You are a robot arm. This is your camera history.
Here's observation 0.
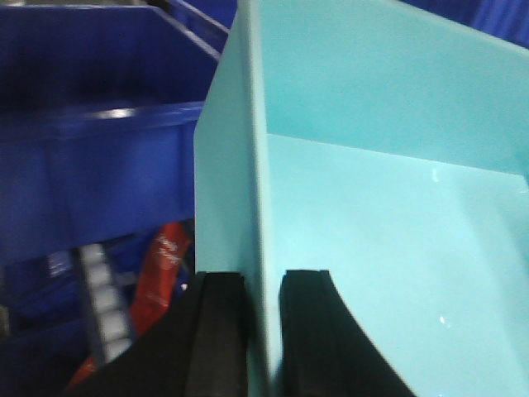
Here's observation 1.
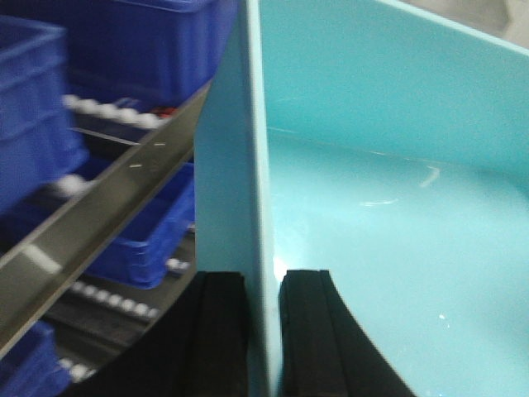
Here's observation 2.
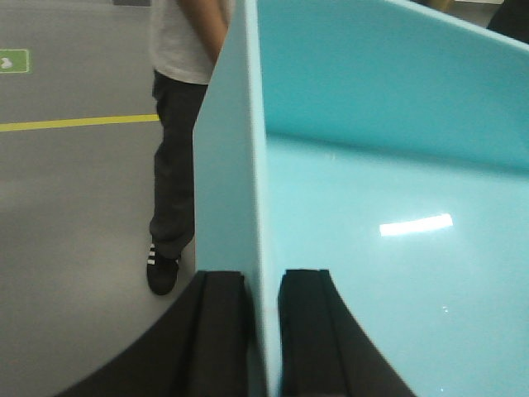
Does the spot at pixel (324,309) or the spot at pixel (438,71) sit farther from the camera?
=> the spot at pixel (438,71)
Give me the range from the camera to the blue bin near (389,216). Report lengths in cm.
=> 25.8 cm
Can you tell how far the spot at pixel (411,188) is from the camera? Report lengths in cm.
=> 27.3 cm
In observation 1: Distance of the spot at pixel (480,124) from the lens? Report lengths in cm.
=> 26.3 cm
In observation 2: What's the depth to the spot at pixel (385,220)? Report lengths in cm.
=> 25.6 cm
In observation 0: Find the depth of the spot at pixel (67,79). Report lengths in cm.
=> 78.0 cm
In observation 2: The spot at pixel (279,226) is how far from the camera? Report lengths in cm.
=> 23.7 cm
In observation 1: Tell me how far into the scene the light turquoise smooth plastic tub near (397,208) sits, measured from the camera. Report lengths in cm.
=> 24.4 cm
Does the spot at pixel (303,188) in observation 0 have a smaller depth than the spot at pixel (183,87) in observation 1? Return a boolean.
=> true
